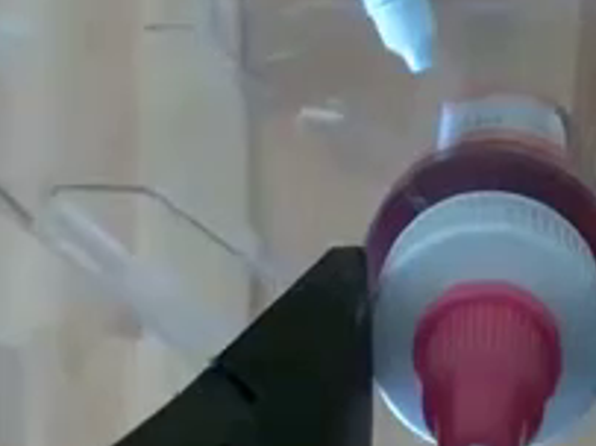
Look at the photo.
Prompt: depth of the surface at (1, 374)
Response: Approx. 34.4 centimeters.

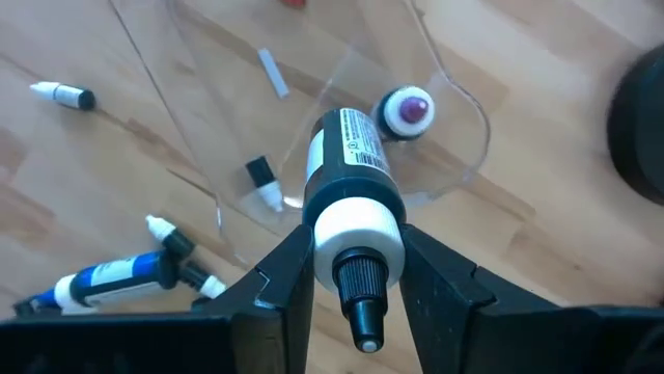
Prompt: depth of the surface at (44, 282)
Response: Approx. 31.0 centimeters.

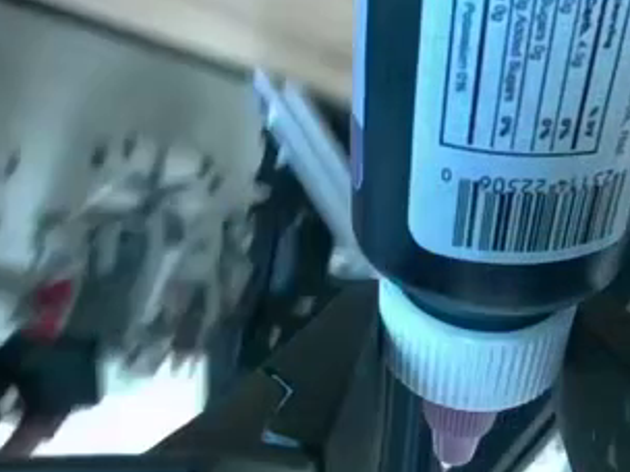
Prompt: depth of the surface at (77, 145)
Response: Approx. 385.8 centimeters.

